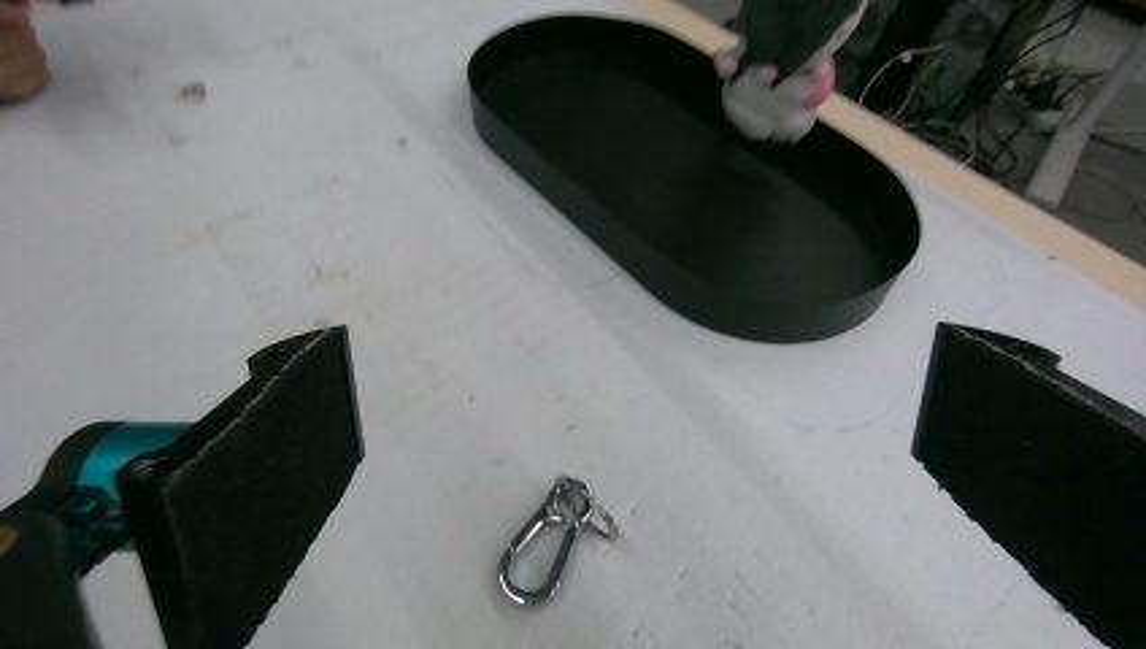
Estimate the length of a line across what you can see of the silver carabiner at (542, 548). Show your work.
Physical span ≈ 4.3 cm
Edges: (503, 585), (592, 503)
Span in pixels = √((592 - 503)² + (585 - 503)²) = 121 px
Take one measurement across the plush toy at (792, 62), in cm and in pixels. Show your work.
Physical span ≈ 4.9 cm
Edges: (740, 41), (833, 79)
Span in pixels = √((833 - 740)² + (79 - 41)²) = 100 px
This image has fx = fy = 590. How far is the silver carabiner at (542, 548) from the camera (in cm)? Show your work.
Depth = focal length · physical span / span in pixels = 590 · 4.3 / 121 = 21.0 cm
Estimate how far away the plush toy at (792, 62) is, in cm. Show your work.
Depth = focal length · physical span / span in pixels = 590 · 4.9 / 100 = 28.9 cm
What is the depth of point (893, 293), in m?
0.301
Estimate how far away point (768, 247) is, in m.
0.317
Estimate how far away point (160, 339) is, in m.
0.265
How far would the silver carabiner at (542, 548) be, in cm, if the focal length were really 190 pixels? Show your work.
Depth = focal length · physical span / span in pixels = 190 · 4.3 / 121 = 6.8 cm
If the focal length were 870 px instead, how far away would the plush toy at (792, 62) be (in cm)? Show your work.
Depth = focal length · physical span / span in pixels = 870 · 4.9 / 100 = 42.6 cm
